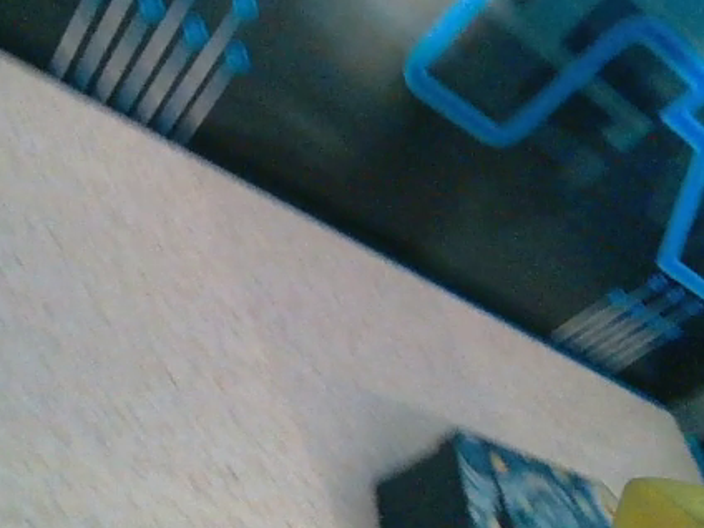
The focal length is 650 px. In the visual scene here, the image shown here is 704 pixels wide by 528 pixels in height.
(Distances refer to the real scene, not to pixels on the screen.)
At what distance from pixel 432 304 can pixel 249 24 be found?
12.45 inches

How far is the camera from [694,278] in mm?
752

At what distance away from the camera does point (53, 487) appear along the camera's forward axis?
294 millimetres

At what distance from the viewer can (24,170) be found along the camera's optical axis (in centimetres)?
40.0

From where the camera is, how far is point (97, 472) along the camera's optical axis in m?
0.313

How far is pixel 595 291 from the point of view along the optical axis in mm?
750

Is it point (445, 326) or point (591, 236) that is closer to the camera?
point (445, 326)

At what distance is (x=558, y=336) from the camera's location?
79.9cm

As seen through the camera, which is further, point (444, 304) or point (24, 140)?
point (444, 304)

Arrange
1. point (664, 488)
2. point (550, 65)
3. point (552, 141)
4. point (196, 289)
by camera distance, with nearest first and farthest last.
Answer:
point (664, 488) → point (196, 289) → point (550, 65) → point (552, 141)

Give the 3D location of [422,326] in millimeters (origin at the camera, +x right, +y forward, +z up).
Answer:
(64, 611, -58)

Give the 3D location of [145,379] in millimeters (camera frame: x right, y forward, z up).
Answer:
(-121, 366, -67)

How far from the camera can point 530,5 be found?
0.506 metres

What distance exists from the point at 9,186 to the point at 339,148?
28.3 cm

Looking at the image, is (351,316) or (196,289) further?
(351,316)

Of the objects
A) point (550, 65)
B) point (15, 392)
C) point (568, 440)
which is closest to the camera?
point (15, 392)

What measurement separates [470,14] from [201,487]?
1.281ft

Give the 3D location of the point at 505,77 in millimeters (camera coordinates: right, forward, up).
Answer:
(125, 546, 153)

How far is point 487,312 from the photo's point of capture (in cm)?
75.1

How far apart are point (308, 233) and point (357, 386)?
0.501ft

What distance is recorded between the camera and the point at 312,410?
445 millimetres

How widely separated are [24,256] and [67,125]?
0.444 feet

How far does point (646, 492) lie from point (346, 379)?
1.331 ft
